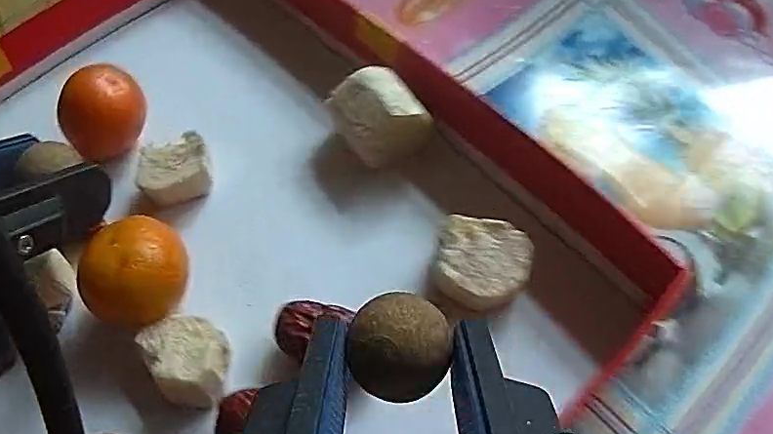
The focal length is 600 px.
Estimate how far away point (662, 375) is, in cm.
16.0
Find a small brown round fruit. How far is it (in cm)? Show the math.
Location: (402, 338)
Edges: (399, 293), (399, 402)
Apparent size = 402 − 293 = 109 px
Actual size ≈ 2.1 cm
Distance = focal length × actual size ÷ apparent size = 600 × 2.1 ÷ 109 = 11.6 cm
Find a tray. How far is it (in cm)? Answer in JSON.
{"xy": [234, 44], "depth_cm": 24.8}
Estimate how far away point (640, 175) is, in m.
0.21
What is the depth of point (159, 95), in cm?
23.3
